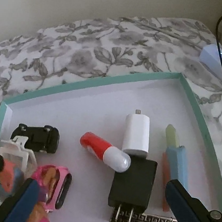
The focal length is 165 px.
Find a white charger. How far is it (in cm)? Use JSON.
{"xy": [137, 134], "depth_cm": 16.8}
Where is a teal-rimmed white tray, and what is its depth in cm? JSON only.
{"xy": [191, 93], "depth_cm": 20.2}
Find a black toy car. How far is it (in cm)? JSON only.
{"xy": [39, 137], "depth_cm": 20.2}
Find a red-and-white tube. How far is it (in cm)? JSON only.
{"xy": [103, 153], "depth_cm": 16.3}
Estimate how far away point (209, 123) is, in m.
0.209
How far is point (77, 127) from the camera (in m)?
0.232
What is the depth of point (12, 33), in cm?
44.1
